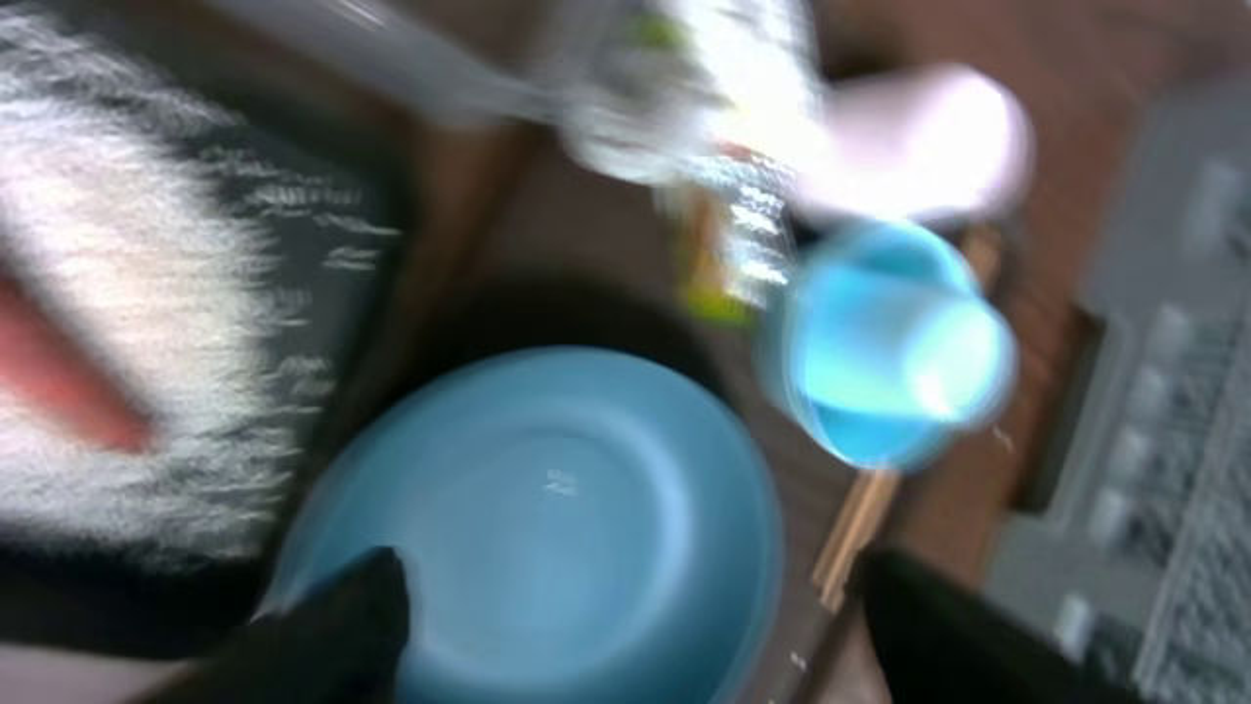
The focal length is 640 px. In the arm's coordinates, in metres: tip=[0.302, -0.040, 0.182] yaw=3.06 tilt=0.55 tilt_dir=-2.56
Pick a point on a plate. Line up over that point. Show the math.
Plate: at (569, 517)
Spot straight below the gripper: (430, 377)
Error right in the image ~ 0.061 m
Error up in the image ~ -0.070 m
Image right, in the arm's axes = (cos(yaw), sin(yaw)) = (cos(3.06), sin(3.06)) = (-0.997, 0.082)
Image up, in the arm's axes = (-sin(yaw), cos(yaw)) = (-0.082, -0.997)
Move = error right * image right + error up * image up = 0.061 * (-0.997, 0.082) + (-0.070) * (-0.082, -0.997) = (-0.055, 0.075) m
Target = tip + move = (0.302, -0.040) + (-0.055, 0.075) = (0.247, 0.035) m
Distance to move = sqrt((-0.055)**2 + 0.075**2) = 0.093 m
Already lined up (within 0.02 m)? 0.093 >= 0.02, so no
